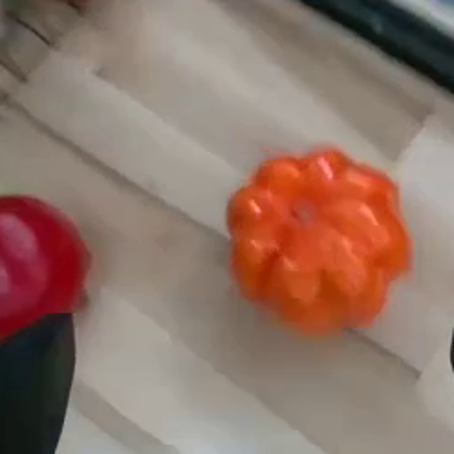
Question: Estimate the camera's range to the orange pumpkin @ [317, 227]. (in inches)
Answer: I'd estimate 9.5 inches.

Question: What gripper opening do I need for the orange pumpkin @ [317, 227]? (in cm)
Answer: It measures about 7.0 centimeters.

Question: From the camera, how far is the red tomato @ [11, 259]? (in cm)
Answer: 25.1 centimeters, roughly.

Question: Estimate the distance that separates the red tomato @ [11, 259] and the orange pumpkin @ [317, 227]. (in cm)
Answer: Close to 12.8 centimeters.

